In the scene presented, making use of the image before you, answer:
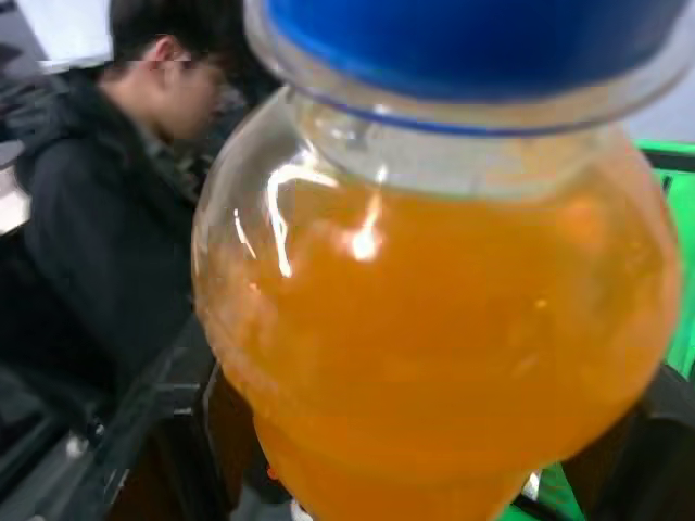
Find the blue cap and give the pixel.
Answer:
(467, 42)

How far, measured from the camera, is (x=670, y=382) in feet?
0.210

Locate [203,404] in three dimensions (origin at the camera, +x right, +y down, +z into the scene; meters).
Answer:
(-0.021, 0.020, 0.061)

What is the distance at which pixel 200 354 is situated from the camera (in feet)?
0.218

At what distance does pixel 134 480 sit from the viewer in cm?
5.5

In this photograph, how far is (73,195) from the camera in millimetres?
564

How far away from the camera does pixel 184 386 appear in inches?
2.45

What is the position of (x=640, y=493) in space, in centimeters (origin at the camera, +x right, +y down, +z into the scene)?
(4.4, 3.4, 6.3)

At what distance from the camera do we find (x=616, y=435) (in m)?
0.064

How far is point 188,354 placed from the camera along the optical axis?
0.218 feet

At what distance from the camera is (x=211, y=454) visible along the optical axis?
0.063m
